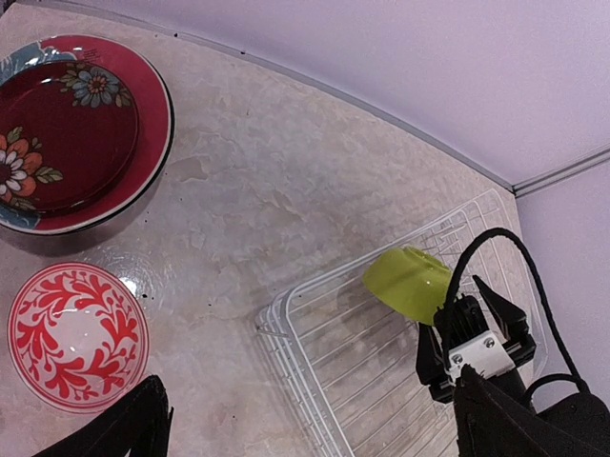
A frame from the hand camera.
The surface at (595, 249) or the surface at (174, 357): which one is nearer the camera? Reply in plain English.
It's the surface at (174, 357).
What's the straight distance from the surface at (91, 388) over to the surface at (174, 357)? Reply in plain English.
approx 8.9cm
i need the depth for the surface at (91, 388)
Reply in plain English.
I'd say 21.0cm.
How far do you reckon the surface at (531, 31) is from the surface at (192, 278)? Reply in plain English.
It's about 55.9cm.
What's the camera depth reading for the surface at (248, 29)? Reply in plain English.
Around 41.7cm.
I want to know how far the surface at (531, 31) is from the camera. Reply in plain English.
35.7cm.
